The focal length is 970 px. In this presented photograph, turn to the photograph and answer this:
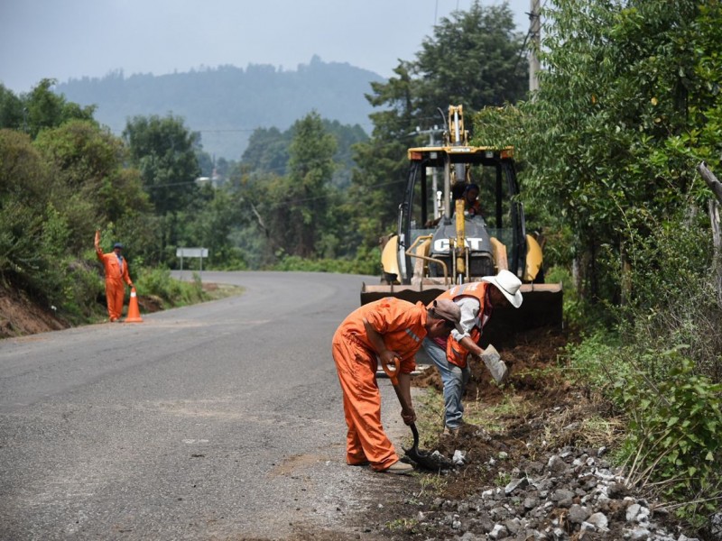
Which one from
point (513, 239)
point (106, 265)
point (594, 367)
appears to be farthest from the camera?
point (106, 265)

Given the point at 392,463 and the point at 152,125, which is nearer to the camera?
the point at 392,463

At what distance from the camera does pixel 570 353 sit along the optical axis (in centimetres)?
1150

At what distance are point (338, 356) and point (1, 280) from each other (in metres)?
13.5

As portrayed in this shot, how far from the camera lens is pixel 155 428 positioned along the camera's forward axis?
862 centimetres

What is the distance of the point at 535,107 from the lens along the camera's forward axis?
1305 centimetres

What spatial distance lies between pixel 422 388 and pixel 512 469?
159 inches

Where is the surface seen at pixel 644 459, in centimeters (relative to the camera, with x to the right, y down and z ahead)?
(182, 121, 623)

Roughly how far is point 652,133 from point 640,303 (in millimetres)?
2622

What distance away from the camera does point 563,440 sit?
7.39 metres

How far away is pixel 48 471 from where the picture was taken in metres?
6.99

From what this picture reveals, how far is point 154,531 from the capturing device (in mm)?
5629

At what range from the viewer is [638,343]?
784cm

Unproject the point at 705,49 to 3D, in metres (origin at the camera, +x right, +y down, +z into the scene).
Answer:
(3.54, -2.28, 9.99)

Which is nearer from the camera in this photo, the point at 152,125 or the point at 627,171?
the point at 627,171

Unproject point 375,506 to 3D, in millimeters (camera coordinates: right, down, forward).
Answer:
(97, 1534, 6324)

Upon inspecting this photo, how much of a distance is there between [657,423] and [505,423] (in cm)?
289

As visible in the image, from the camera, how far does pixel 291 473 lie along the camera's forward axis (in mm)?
7094

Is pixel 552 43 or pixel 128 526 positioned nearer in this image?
pixel 128 526

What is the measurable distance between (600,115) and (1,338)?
10995mm

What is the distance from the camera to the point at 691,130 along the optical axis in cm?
1058

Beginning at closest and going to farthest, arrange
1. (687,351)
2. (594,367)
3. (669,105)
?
(687,351)
(594,367)
(669,105)

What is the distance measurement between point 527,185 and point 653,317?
5.68m
